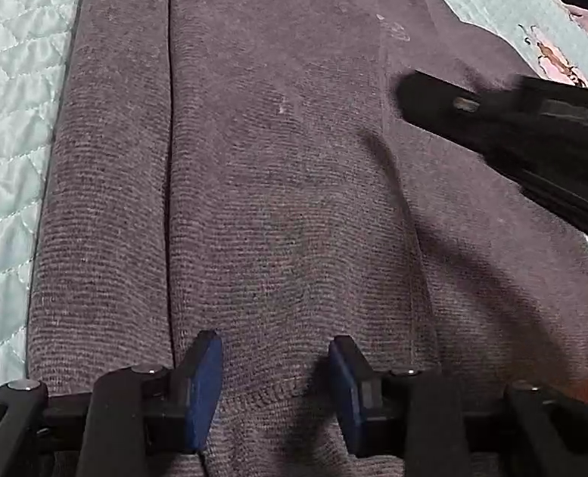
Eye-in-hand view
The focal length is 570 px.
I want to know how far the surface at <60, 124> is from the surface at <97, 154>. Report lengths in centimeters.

They're about 1.9 cm apart.

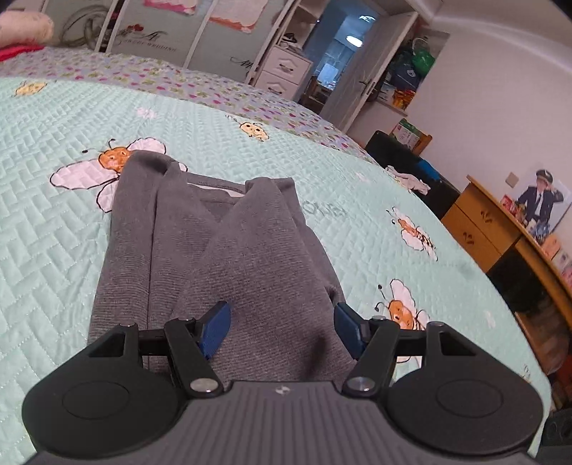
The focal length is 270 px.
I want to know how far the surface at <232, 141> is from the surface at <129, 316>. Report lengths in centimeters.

They're about 40.4 cm apart.

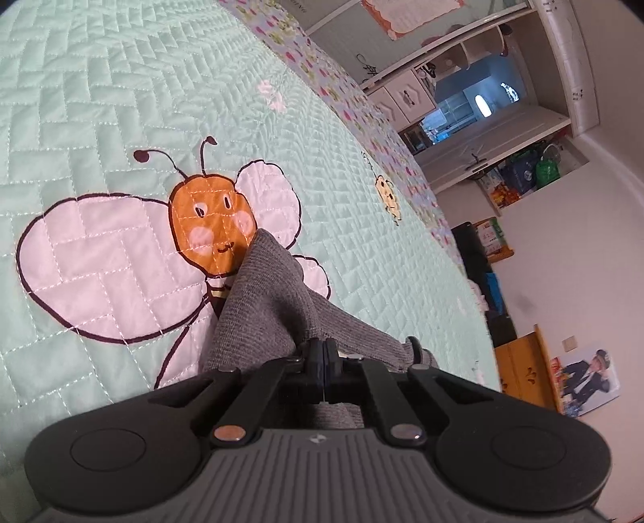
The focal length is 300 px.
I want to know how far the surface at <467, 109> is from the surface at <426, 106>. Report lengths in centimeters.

They're about 221.7 cm apart.

